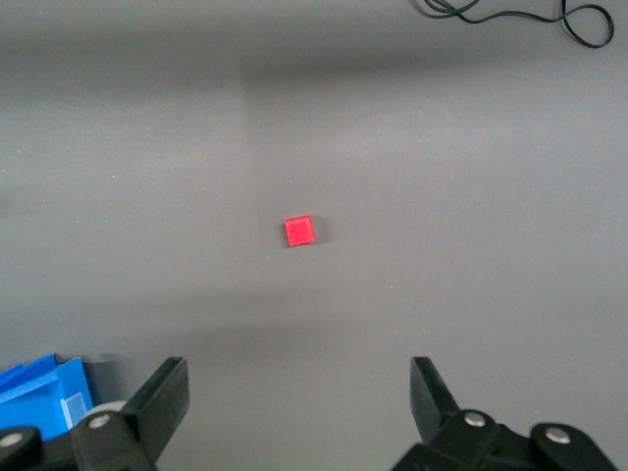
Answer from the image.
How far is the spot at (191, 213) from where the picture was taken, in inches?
The depth is 22.7 inches.
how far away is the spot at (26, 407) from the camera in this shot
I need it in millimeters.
582 millimeters.
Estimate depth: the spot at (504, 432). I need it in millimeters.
103 millimeters, roughly.
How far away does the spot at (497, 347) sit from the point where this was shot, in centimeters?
That's 59.6 centimeters.
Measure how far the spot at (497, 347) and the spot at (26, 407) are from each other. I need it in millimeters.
Best guess: 739 millimeters.
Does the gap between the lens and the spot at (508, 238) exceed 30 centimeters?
yes
